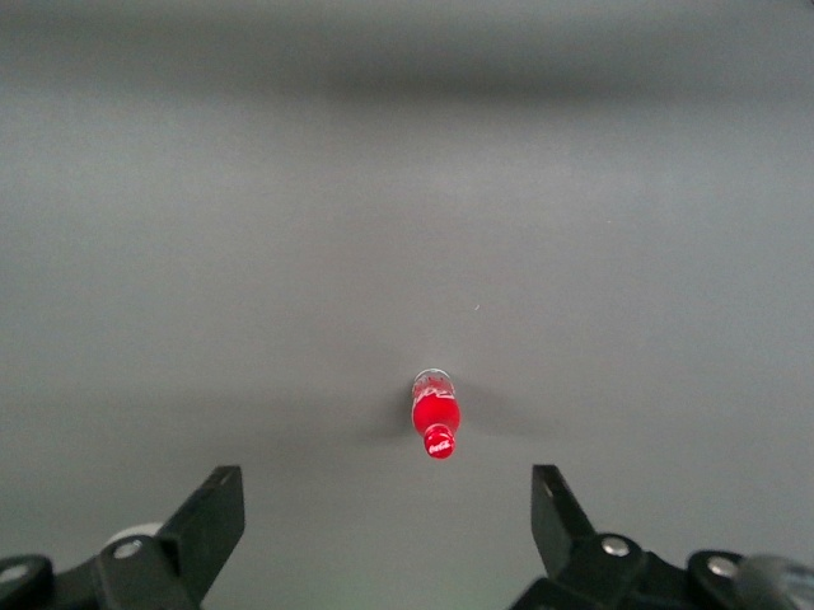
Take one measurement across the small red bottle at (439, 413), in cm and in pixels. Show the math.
True size ≈ 5.4 cm
Edges: (412, 413), (459, 413)
Apparent size = 459 - 412 = 47 px
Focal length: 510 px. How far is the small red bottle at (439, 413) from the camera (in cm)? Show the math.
Depth = focal length × true size / apparent size = 510 × 5.4 / 47 = 58.6 cm
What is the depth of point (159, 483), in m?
0.666
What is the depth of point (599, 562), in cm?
9.7
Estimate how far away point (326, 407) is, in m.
0.645
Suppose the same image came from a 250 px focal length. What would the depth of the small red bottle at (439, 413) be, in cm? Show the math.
Depth = focal length × true size / apparent size = 250 × 5.4 / 47 = 28.7 cm
